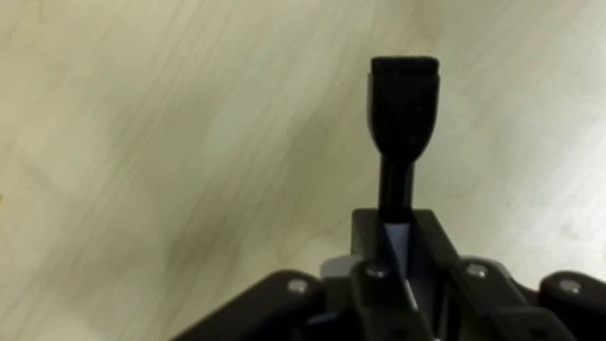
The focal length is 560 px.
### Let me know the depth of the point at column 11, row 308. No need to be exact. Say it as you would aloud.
Thirteen inches

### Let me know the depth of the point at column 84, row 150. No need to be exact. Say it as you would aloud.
Thirteen inches

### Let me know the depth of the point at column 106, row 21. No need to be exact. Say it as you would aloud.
Twelve inches

